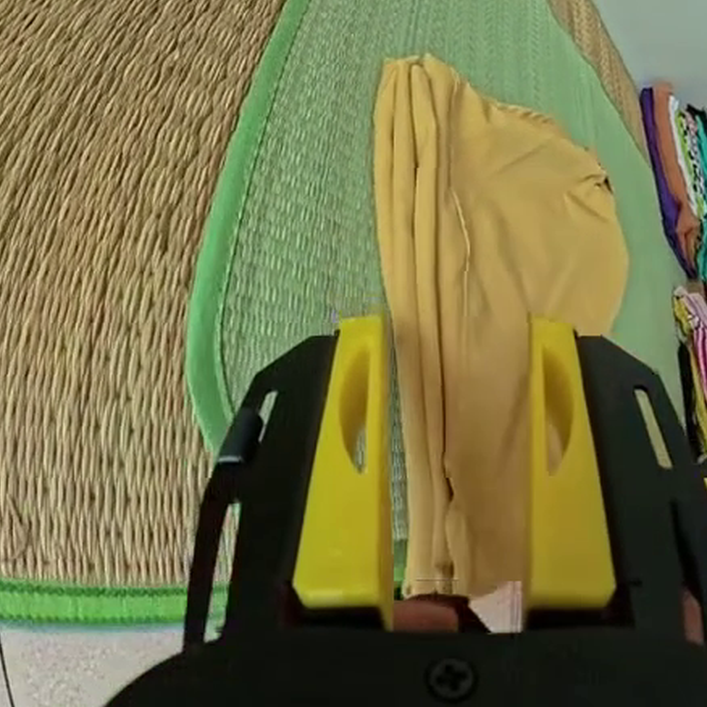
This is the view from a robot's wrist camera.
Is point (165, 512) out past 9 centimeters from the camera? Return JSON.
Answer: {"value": true}
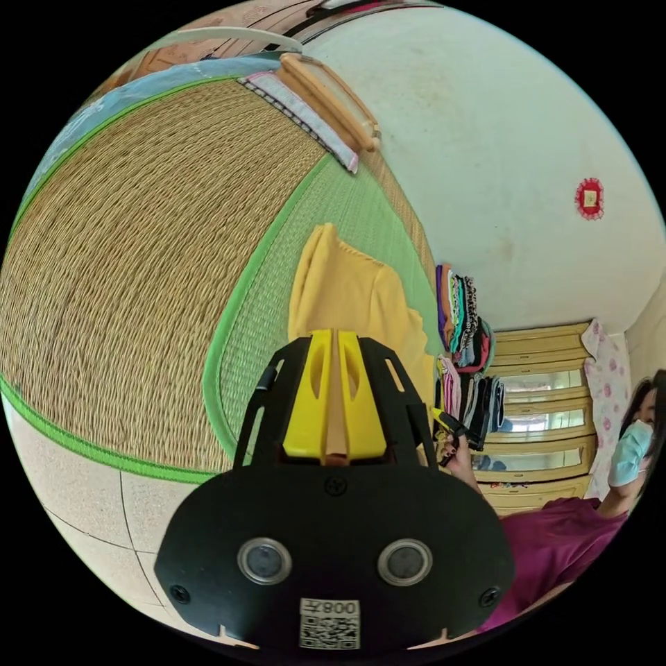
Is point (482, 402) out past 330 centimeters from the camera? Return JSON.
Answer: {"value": false}
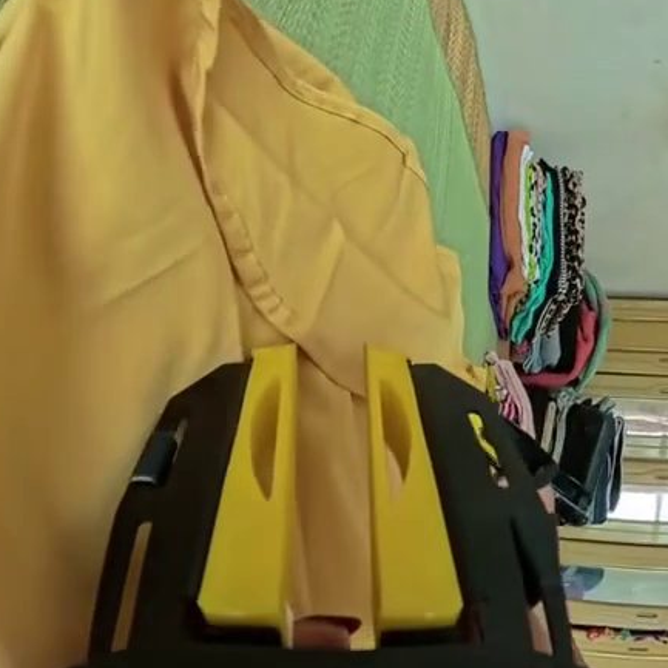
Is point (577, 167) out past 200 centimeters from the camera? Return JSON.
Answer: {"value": false}
